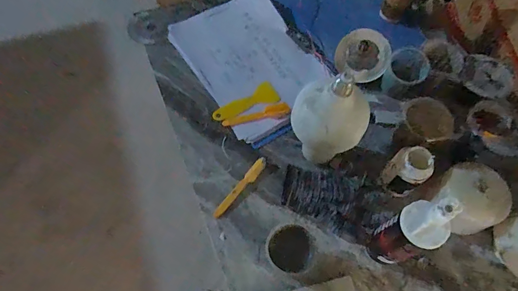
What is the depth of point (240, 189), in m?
0.558
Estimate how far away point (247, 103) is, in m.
0.624
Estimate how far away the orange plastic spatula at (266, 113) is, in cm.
61.4
